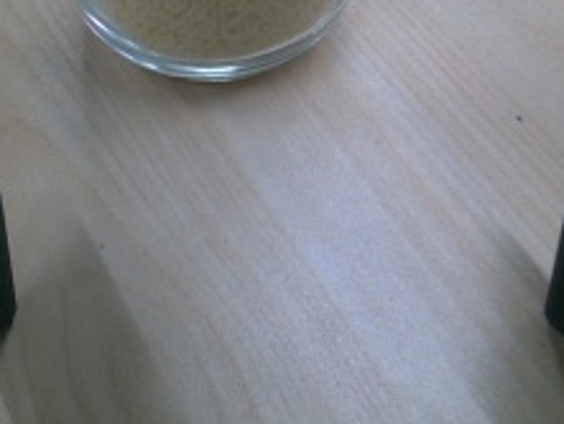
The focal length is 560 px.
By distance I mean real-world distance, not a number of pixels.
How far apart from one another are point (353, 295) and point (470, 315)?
0.02 metres

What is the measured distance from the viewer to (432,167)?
128 mm

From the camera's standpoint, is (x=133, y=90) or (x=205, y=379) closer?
(x=205, y=379)

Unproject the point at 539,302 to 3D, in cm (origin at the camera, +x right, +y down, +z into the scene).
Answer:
(5.1, 1.8, 11.7)

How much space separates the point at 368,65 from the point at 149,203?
64 mm

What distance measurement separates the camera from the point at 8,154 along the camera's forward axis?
4.73 inches

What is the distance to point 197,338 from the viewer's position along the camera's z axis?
10.8cm

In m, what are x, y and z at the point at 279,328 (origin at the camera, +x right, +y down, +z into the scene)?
(-0.001, 0.022, 0.110)

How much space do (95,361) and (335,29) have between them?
0.10m

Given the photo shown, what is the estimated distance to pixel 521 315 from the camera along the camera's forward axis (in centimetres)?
11.5

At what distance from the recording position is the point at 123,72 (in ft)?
0.43

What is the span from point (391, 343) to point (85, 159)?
0.08 meters

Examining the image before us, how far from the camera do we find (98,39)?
135 mm

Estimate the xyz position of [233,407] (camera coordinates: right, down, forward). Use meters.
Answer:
(-0.009, 0.036, 0.104)

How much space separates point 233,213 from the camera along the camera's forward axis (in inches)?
4.69

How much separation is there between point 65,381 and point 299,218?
0.185 ft

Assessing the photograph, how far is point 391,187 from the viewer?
0.408 feet

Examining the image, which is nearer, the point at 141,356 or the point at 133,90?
the point at 141,356

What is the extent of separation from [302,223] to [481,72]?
0.06 metres

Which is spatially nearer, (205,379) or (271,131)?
(205,379)

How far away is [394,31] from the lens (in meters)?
0.14
